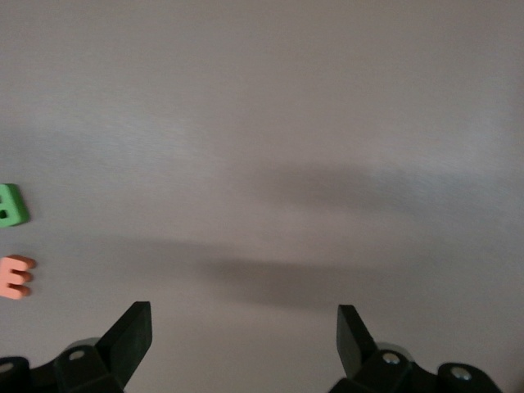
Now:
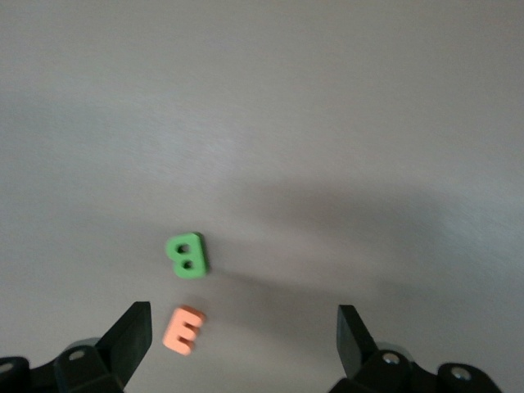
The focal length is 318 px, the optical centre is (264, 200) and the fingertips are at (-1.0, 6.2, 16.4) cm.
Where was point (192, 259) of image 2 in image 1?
[6, 208]
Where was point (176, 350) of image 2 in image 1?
[6, 296]
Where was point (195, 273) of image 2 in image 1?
[10, 220]
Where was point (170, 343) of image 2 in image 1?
[0, 291]
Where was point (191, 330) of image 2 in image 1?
[21, 275]
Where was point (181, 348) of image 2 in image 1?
[11, 293]
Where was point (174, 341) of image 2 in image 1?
[4, 287]
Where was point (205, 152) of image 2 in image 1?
out of view
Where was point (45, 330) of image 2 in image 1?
out of view
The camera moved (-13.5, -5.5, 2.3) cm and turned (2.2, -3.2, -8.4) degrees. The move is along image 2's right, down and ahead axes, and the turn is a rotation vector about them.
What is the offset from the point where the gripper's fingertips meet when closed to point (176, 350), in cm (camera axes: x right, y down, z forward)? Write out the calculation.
Same point in image 1: (6, 296)
Lens distortion: small
With the camera's turn undone = (6, 296) rotated by (-2.2, 3.2, 8.4) degrees = (20, 269)
Disparity in x = 20 - 176 = -156 px
Pixels from centre = 20 - 264 = -244 px
Depth = (focal length · move right - pixels from centre · move ahead) / disparity = (318 · (-13.5) - (-244) · 2.3) / (-156) = (-4293 - (-561.2)) / (-156) = -3731.8 / (-156) = 23.9 cm
Right of the camera ≈ -6.7 cm
Down from the camera ≈ 11.4 cm
From the fingertips = (right, down, depth) - fingertips = (-6.7, 11.4, 23.9) - (-1.0, 6.2, 16.4) = (-5.7, 5.2, 7.5) cm
Would closing now pinch that exact spot? no
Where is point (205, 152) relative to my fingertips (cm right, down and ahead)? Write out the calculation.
Same point in image 1: out of view, so can't triangulate
Depth ≈ 22.6 cm
Right of the camera = (x - centre x) · depth / focal length = (205 - 264) · 22.6 / 318 = -4.2 cm
Down from the camera = (y - centre y) · depth / focal length = (152 - 200) · 22.6 / 318 = -3.4 cm
From the fingertips = (right, down, depth) - fingertips = (-4.2, -3.4, 22.6) - (-1.0, 6.2, 16.4) = (-3.2, -9.6, 6.2) cm
Would closing now pinch that exact spot? no
